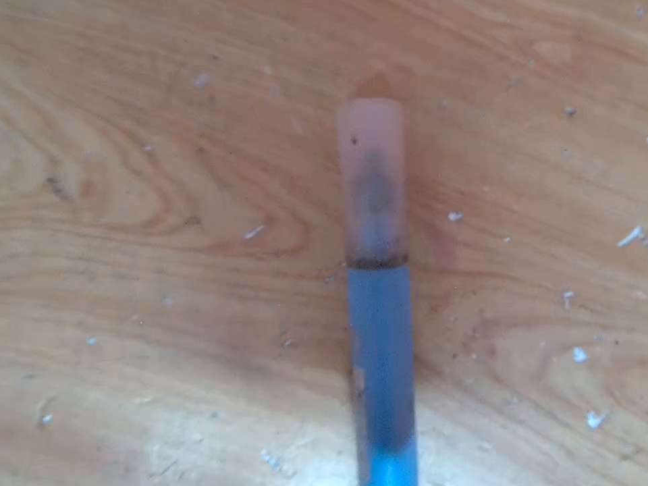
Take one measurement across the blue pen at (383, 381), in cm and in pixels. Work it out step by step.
Physical size ≈ 1.5 cm
Endpoints: (351, 383), (413, 381)
Apparent size = √((413 - 351)² + (383 - 381)²) = 62 px
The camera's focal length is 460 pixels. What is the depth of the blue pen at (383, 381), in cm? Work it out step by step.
Depth = focal length · physical size / apparent size = 460 · 1.5 / 62 = 11.1 cm
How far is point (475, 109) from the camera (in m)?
0.11
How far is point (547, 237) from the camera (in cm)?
11.8
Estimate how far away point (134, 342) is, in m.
0.12
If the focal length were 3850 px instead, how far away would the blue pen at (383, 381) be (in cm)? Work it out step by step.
Depth = focal length · physical size / apparent size = 3850 · 1.5 / 62 = 93.1 cm
